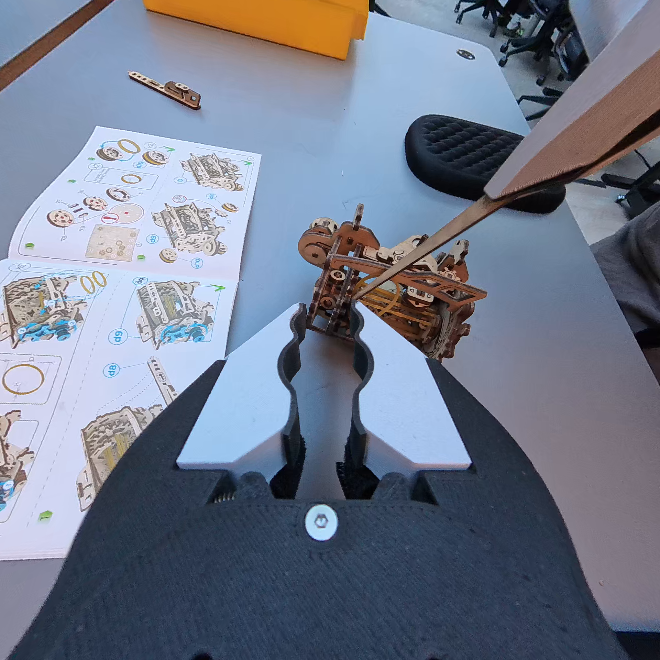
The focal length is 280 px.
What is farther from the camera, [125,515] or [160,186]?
[160,186]

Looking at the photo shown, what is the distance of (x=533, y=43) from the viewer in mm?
2592

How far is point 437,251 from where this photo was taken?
0.25m

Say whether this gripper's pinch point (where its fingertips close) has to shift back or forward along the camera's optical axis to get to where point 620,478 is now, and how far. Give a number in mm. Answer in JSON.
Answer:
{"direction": "forward", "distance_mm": 30}

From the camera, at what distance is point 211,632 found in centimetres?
3.9

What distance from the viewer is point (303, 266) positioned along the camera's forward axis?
8.50 inches

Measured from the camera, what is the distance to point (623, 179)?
188.0 cm

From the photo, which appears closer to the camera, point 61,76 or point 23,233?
point 23,233

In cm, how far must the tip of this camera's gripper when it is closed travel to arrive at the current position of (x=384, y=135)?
28.2

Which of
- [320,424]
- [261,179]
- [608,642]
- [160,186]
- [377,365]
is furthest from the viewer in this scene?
[261,179]

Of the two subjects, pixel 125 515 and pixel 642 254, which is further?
pixel 642 254

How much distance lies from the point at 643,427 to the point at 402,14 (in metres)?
4.07

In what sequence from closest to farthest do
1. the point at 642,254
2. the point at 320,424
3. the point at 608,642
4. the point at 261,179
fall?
the point at 608,642 < the point at 320,424 < the point at 261,179 < the point at 642,254

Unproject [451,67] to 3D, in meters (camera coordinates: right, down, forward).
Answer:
(0.197, -0.427, 0.451)

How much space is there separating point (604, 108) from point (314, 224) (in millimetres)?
121

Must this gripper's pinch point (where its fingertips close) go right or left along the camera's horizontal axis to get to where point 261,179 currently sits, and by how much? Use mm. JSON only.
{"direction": "left", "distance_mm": 62}

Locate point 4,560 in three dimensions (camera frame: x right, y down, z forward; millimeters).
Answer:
(-137, 97, 117)

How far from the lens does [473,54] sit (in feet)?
1.63

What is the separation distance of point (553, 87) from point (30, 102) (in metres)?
3.80

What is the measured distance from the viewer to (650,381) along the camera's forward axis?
22.5cm

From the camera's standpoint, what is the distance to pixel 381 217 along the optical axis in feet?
0.85

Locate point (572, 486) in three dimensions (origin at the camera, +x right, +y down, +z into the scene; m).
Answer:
(0.154, 0.099, 0.175)

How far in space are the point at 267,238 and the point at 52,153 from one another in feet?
0.61

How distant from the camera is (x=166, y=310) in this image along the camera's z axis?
6.82 inches

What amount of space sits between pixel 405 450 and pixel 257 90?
0.41 meters

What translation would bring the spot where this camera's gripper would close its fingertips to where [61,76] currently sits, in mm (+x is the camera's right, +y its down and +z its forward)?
(-258, -230, 114)

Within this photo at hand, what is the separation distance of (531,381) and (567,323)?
0.08m
